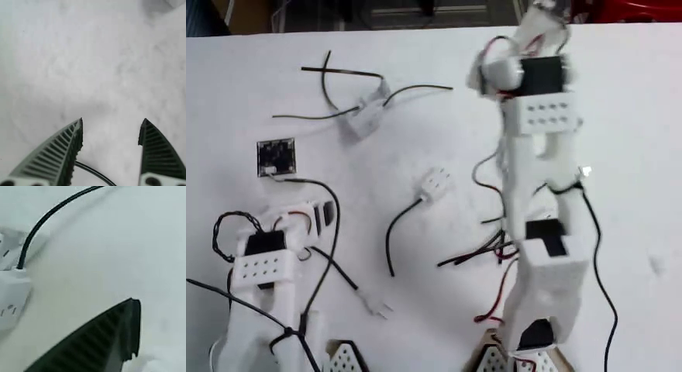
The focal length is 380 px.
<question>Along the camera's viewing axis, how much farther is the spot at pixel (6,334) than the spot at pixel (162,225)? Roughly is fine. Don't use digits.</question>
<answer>Sixty-six millimetres.</answer>
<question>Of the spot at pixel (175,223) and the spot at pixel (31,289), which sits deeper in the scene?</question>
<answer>The spot at pixel (31,289).</answer>
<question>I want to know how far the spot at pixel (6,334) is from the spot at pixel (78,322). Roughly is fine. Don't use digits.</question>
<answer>Seventy-six millimetres.</answer>
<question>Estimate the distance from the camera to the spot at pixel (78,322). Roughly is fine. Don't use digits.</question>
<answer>Three hundred forty-seven millimetres.</answer>
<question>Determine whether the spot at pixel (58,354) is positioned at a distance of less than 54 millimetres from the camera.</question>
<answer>No.</answer>
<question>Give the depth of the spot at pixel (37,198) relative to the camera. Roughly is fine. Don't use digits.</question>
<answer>Three hundred seventy millimetres.</answer>
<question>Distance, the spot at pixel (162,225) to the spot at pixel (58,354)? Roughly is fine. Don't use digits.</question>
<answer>Two hundred thirty millimetres.</answer>
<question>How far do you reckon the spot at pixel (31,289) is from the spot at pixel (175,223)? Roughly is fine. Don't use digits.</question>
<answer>One hundred forty-seven millimetres.</answer>
